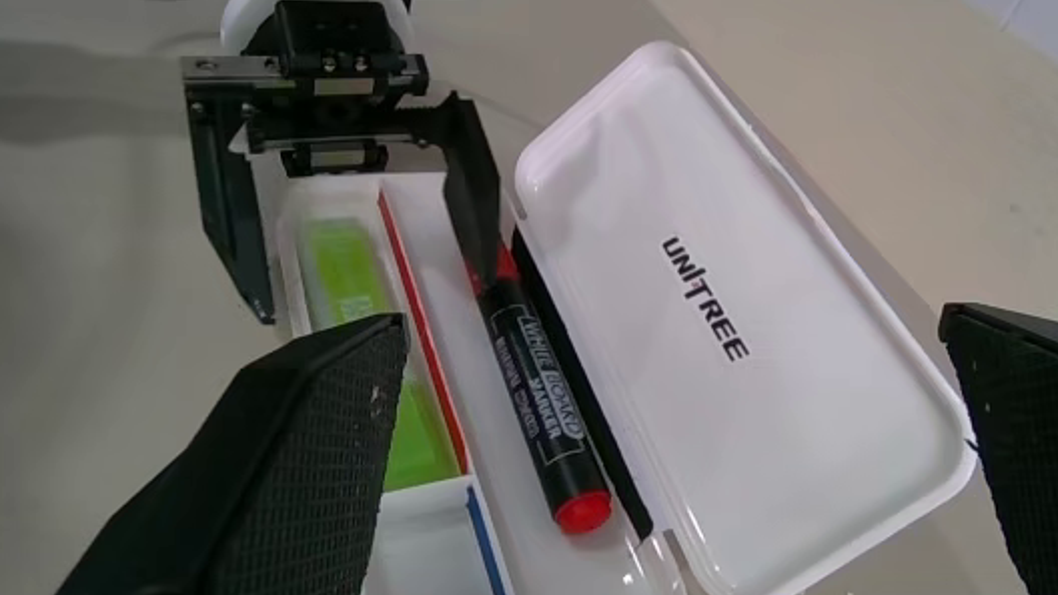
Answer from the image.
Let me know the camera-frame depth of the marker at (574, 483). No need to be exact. 0.24 meters
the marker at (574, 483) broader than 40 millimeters nope
